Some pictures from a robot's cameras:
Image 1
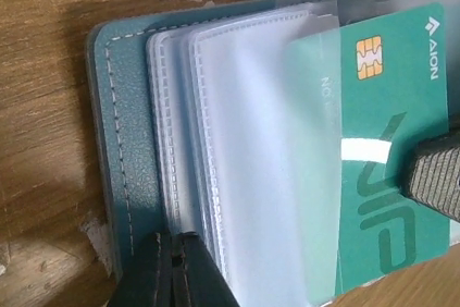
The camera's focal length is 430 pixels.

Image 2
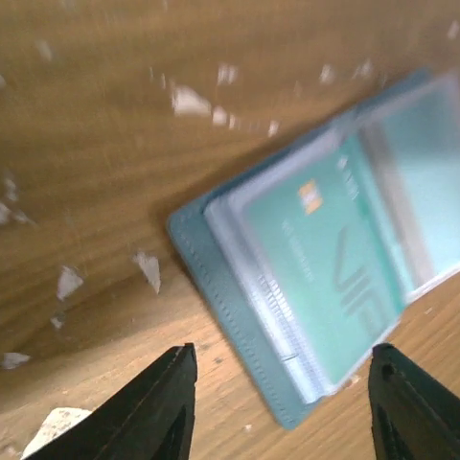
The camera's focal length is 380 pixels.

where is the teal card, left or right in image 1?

right

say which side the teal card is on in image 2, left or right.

right

